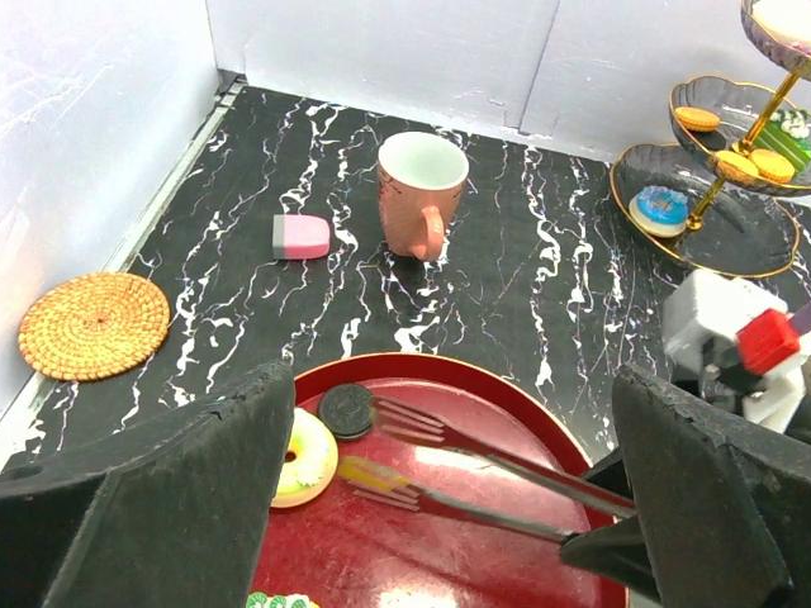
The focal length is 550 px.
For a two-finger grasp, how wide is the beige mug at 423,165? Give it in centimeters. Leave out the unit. 7.2
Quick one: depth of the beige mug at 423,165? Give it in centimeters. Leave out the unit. 49.7
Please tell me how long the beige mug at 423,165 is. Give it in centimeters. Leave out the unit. 11.5
